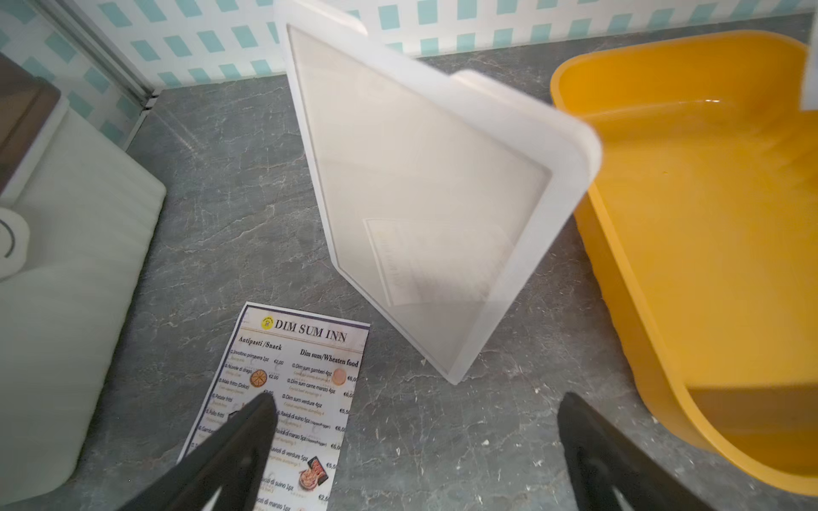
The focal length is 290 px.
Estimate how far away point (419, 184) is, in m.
0.135
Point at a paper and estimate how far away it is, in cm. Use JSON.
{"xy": [294, 354], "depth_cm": 27.5}
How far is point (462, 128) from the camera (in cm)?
10.2
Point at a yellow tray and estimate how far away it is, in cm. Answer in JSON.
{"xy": [697, 213], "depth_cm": 28.9}
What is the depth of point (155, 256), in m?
0.343
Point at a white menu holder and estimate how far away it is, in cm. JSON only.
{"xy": [453, 171], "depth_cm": 11.6}
